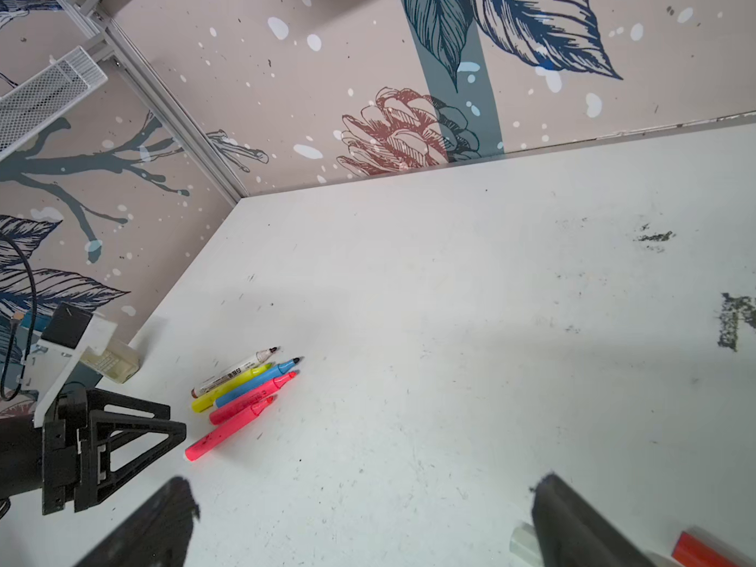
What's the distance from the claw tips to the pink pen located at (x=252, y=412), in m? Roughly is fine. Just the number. 0.36
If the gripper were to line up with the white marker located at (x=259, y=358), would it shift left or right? left
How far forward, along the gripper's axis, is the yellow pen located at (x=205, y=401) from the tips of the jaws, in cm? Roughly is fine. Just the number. 29
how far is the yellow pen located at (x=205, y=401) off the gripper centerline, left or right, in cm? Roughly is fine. left by 20
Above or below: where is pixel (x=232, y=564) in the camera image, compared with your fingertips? below
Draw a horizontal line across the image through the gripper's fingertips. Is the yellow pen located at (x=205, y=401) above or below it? above
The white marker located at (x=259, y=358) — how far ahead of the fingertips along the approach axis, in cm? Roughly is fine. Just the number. 32
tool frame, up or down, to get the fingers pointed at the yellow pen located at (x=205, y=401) down
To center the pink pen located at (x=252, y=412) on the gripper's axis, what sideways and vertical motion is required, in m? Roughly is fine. left by 0.13, then down by 0.23
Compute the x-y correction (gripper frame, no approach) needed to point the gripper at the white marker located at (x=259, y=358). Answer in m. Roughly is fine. left by 0.13, then down by 0.21
